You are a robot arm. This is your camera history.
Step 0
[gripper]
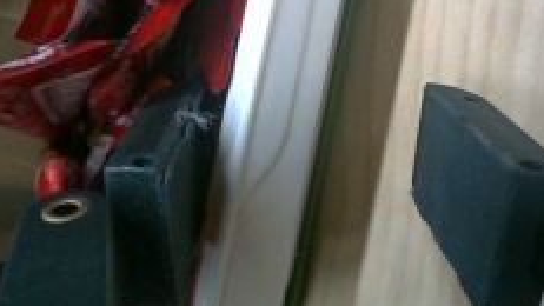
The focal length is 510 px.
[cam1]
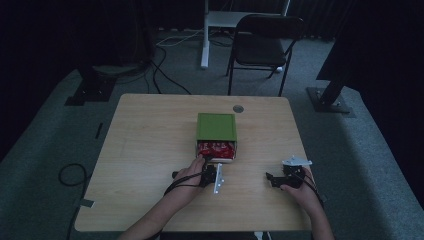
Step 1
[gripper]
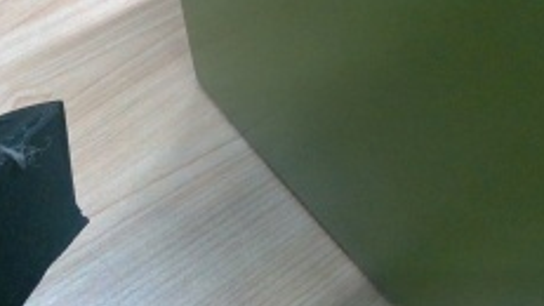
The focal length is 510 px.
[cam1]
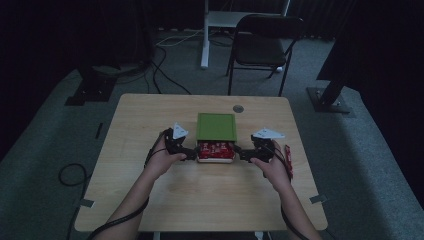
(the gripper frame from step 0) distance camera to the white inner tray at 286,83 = 9.5 cm.
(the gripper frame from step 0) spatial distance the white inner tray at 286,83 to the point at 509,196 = 4.3 cm.
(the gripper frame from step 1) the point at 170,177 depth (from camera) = 19.6 cm.
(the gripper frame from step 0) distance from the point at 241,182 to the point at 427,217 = 4.1 cm.
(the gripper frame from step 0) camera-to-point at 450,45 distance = 13.2 cm.
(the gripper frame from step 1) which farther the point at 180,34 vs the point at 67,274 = The point at 180,34.
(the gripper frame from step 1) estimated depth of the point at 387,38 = 9.5 cm.
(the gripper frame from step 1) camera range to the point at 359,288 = 17.4 cm.
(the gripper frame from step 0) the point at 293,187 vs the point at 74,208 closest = The point at 74,208.
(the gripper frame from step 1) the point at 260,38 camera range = 14.1 cm.
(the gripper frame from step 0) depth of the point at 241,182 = 8.2 cm.
